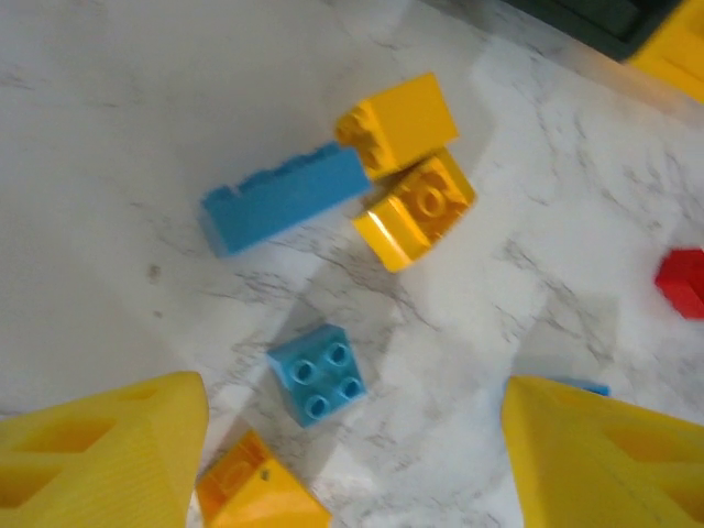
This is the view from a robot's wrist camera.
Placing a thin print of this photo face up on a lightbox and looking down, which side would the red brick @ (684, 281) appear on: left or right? right
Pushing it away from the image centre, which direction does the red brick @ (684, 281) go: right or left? right
